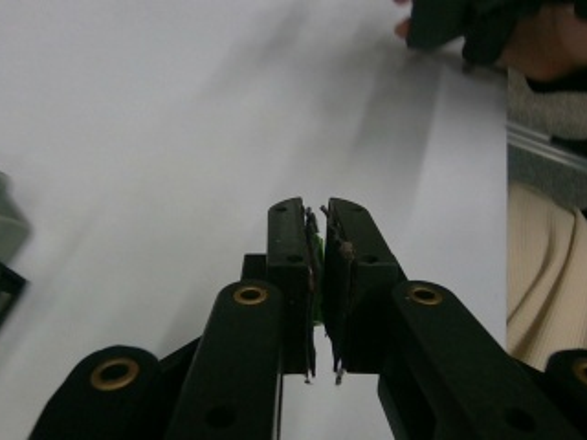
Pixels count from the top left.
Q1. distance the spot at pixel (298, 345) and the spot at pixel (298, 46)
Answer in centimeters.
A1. It's about 23.1 cm.

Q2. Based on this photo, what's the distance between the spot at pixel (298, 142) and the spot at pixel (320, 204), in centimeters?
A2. They're about 4.2 cm apart.

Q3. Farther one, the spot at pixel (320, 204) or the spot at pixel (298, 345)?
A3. The spot at pixel (320, 204) is farther.

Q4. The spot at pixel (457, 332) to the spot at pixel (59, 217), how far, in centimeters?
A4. Just about 17.3 cm.

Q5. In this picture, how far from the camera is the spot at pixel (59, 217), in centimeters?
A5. Approximately 17.4 cm.

